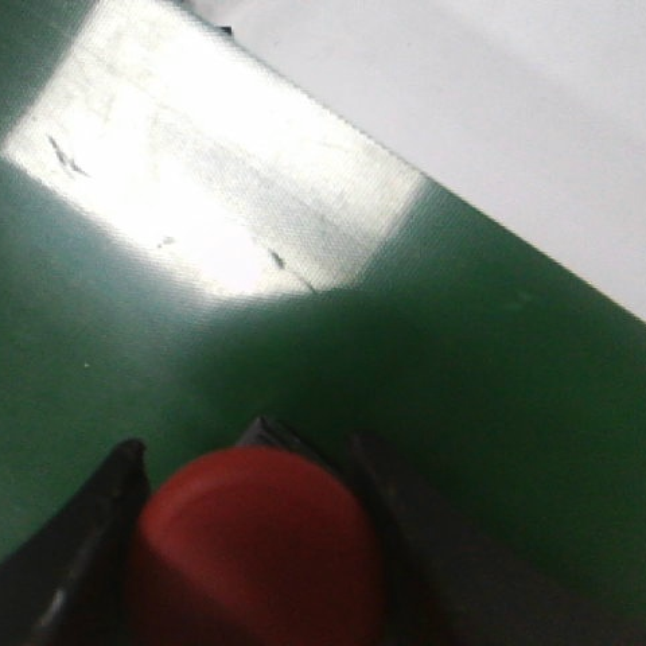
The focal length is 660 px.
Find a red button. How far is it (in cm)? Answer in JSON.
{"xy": [256, 551], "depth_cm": 8.6}
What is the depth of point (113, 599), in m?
0.082
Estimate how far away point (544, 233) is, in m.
0.234
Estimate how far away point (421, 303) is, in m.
0.164
